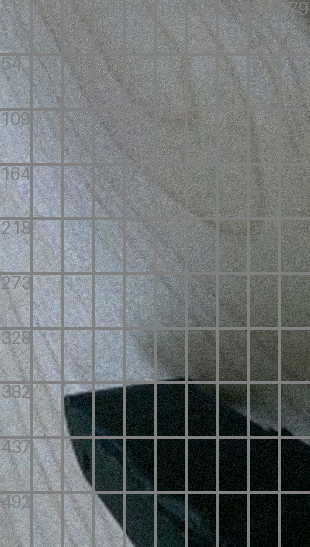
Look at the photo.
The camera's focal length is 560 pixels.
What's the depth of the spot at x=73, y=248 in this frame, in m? Roughly 0.114 m
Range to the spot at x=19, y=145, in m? Roughly 0.112 m
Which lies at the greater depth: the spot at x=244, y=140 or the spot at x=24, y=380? The spot at x=24, y=380
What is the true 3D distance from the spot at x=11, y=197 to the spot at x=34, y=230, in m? Roughly 0.009 m
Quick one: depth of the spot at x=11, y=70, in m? Roughly 0.109 m
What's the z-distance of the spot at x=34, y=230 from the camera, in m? Roughly 0.116 m
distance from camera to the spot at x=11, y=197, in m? Roughly 0.115 m
